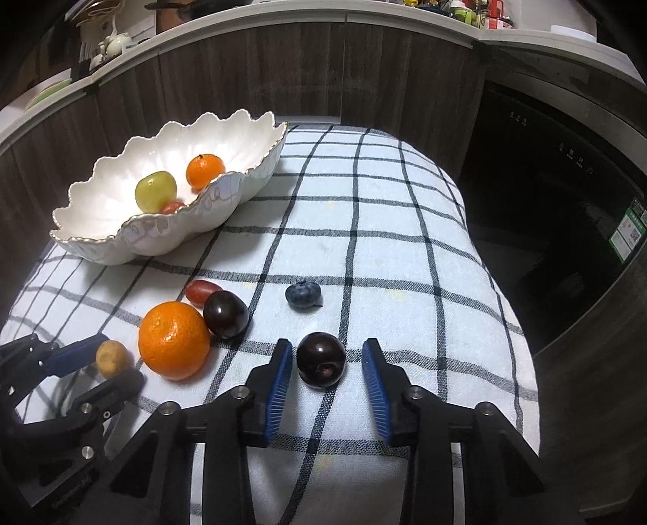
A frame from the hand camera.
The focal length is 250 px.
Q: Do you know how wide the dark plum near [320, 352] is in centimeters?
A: 2.3 cm
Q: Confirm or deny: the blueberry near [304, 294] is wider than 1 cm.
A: yes
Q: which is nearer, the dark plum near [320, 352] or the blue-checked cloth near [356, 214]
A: the dark plum
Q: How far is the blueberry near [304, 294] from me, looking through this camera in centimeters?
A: 14.5 cm
